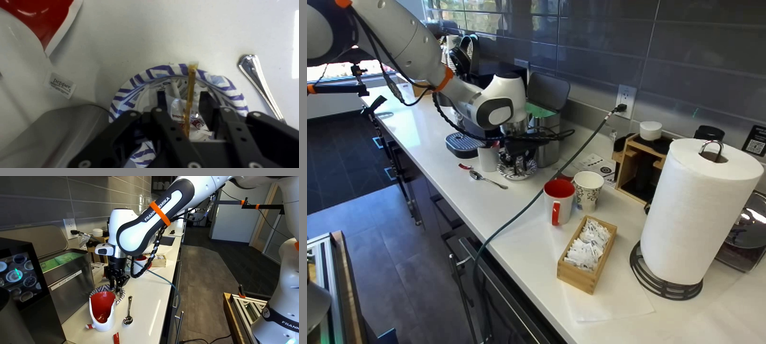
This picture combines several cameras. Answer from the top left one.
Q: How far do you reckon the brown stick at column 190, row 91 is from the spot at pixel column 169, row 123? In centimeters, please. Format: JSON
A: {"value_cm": 6}
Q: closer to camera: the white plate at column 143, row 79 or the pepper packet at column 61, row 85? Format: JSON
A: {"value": "white plate"}
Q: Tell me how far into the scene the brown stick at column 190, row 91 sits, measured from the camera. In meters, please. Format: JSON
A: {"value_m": 0.16}
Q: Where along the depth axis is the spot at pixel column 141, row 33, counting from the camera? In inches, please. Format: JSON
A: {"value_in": 7}
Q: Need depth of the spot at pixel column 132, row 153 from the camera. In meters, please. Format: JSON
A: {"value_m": 0.12}
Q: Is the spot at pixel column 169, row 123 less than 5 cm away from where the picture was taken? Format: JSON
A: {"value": false}
